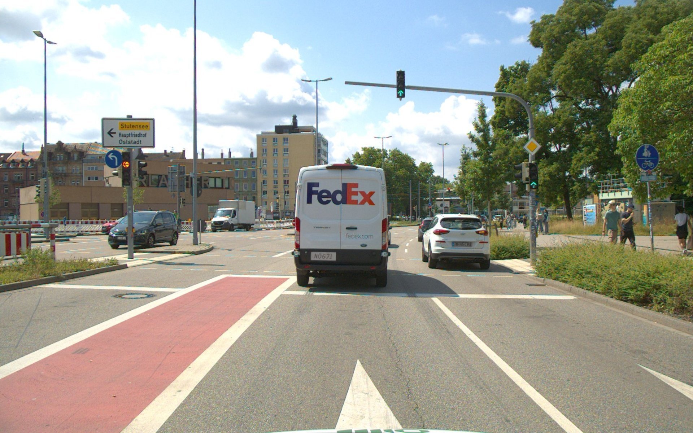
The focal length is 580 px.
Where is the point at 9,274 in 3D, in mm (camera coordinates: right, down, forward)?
(-6873, 1178, 11703)

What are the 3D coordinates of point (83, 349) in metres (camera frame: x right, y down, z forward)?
(-3.03, 1.47, 6.57)

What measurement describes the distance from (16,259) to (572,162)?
42.8m

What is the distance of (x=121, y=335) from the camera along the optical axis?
7282mm

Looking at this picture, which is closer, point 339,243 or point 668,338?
point 668,338

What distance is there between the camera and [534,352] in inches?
263

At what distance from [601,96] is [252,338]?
170 feet

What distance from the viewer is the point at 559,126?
48.6 meters

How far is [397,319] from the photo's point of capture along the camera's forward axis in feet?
28.4

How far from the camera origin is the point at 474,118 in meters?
28.1

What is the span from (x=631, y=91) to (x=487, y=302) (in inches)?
401

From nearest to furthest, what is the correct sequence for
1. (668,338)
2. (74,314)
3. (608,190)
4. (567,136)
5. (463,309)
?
(668,338) → (74,314) → (463,309) → (608,190) → (567,136)

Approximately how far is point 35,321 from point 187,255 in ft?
45.3

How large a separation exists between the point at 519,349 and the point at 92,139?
1642 centimetres

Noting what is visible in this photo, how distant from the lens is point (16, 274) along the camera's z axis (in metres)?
12.1

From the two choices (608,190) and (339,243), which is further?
(608,190)

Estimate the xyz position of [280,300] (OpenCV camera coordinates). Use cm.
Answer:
(-131, 151, 1061)

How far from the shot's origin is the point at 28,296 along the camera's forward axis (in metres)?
10.4

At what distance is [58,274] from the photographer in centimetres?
1324

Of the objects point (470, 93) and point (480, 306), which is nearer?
point (480, 306)

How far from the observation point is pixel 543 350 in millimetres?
6657

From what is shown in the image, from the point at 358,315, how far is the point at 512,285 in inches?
211

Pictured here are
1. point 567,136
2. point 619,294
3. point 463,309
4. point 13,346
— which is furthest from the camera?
point 567,136
